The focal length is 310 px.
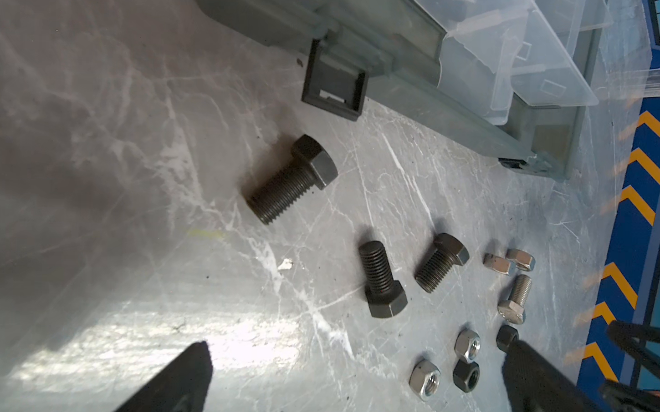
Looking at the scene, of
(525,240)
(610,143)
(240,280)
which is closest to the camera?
(240,280)

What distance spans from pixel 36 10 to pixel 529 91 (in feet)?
0.989

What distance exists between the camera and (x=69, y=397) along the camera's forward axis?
0.411ft

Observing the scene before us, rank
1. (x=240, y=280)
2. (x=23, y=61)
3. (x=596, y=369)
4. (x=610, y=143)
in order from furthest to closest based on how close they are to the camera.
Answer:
(x=596, y=369), (x=610, y=143), (x=240, y=280), (x=23, y=61)

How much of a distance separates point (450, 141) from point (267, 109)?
145mm

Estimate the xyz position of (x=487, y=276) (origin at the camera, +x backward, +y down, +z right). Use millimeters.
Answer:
(-294, 65, 156)

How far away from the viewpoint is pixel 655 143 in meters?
0.595

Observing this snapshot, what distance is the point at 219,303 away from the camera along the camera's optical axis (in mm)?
149

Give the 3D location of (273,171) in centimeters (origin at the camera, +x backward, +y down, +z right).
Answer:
(-15.1, -1.6, -2.6)

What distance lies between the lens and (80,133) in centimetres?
11.1

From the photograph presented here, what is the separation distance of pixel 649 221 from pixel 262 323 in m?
0.820

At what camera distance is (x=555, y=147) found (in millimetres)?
255

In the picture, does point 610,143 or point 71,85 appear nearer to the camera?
point 71,85

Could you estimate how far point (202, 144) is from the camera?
13.2 cm

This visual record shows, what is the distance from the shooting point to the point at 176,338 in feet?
0.465

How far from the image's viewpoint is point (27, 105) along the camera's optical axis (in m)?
0.103

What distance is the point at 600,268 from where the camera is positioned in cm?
55.8

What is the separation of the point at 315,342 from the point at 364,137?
116mm

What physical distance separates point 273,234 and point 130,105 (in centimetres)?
7.7

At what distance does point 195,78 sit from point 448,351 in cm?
27.9

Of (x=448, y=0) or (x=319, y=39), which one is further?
(x=448, y=0)

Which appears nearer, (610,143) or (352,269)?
(352,269)

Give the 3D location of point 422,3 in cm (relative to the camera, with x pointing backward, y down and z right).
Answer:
(-17.1, -11.3, 5.6)
